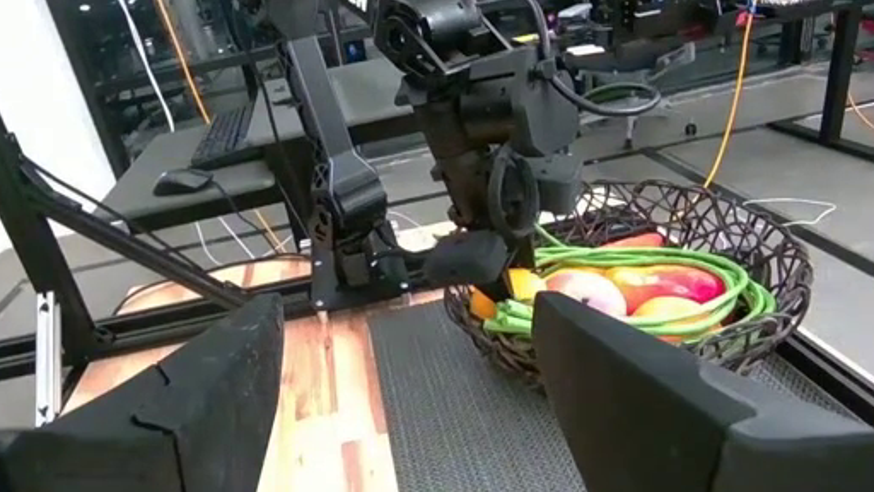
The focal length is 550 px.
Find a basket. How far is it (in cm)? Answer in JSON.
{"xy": [716, 226], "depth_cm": 58.6}
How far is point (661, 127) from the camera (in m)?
3.392
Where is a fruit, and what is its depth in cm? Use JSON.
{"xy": [644, 281], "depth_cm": 52.0}
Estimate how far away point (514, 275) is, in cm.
49.1
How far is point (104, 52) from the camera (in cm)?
351.0
